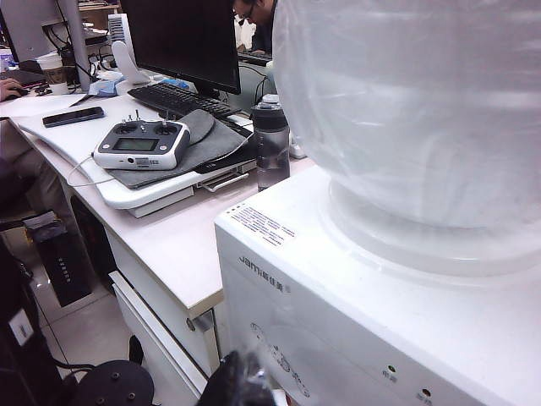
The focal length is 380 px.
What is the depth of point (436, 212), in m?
0.255
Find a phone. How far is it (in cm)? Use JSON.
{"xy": [73, 115], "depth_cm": 114.6}
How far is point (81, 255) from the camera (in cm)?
163.0
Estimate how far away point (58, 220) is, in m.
1.629
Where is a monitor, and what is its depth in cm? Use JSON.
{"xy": [179, 38], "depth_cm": 107.1}
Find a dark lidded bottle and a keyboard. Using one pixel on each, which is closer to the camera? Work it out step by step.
Dark lidded bottle: at (272, 144), depth ≈ 74.7 cm
Keyboard: at (178, 99), depth ≈ 116.3 cm
Comparison: 74.7 < 116.3
Closer: dark lidded bottle
